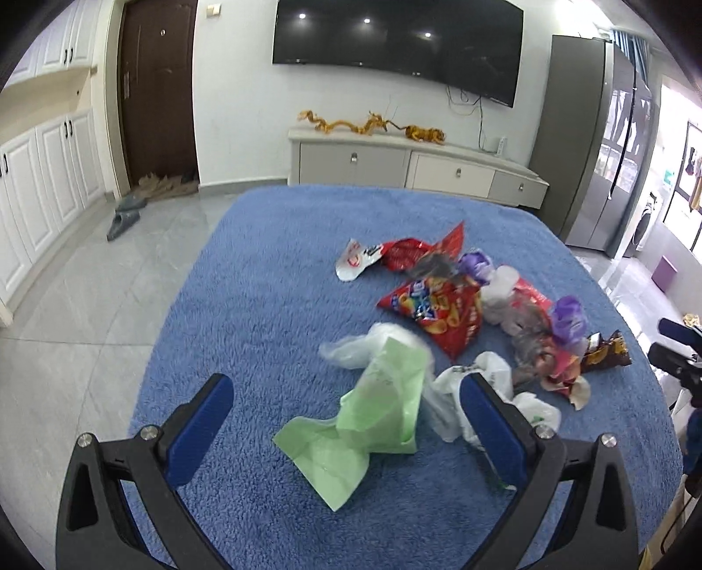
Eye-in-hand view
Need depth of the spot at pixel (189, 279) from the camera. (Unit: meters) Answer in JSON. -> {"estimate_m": 0.245}
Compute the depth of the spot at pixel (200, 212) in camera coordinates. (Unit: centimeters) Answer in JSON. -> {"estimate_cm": 135.2}
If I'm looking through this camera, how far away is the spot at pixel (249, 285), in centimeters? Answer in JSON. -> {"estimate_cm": 24.4}
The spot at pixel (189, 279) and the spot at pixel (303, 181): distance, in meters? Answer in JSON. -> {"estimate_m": 1.204}
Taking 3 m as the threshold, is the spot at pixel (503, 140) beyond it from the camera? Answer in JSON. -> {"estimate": false}
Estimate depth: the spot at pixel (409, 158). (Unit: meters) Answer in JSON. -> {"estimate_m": 1.303}
